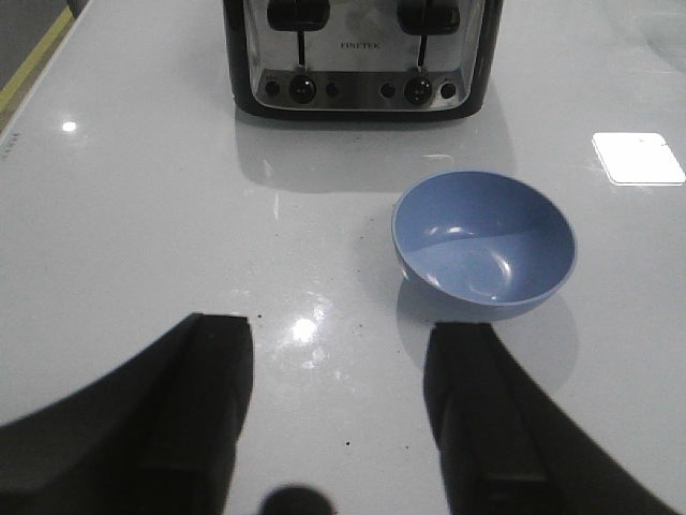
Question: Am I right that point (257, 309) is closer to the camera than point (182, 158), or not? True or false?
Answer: true

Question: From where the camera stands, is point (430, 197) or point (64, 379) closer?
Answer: point (64, 379)

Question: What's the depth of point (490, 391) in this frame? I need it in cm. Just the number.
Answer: 9.0

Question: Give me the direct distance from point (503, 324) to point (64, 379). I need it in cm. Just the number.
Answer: 32.0

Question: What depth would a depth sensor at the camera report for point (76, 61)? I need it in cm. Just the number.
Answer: 64.3

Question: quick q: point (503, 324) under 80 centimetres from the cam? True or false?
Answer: true

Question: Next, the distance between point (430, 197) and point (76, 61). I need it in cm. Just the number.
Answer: 48.1

